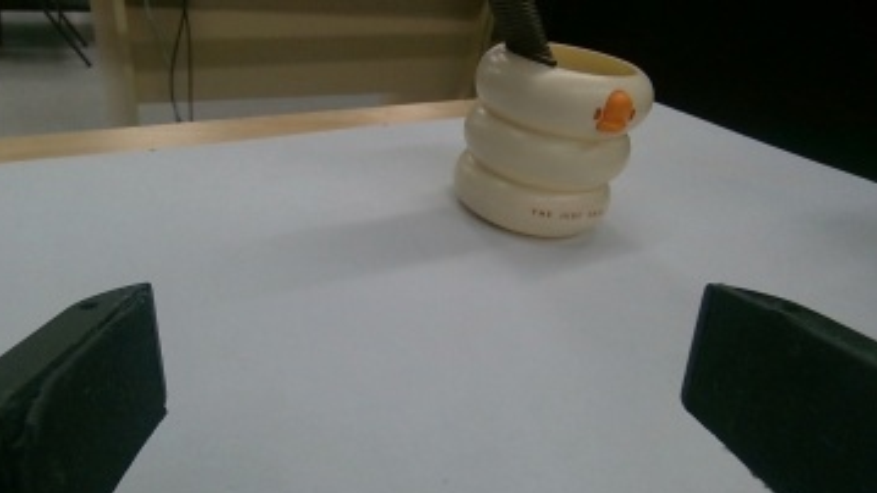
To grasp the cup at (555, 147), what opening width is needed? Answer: roughly 10.1 cm
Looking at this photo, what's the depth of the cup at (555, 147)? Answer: Estimated at 29.8 cm.
